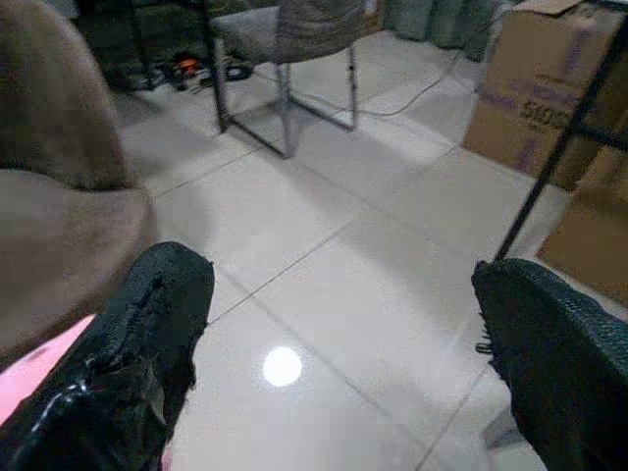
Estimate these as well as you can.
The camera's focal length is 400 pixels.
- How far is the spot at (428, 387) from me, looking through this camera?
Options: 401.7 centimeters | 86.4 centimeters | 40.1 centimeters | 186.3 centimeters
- 86.4 centimeters
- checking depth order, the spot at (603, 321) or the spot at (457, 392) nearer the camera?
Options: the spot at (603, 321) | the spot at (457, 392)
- the spot at (603, 321)
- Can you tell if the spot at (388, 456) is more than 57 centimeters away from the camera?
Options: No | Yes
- Yes
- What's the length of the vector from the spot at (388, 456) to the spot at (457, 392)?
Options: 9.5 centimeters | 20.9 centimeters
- 20.9 centimeters
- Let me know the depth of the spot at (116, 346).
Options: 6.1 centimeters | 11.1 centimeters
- 6.1 centimeters
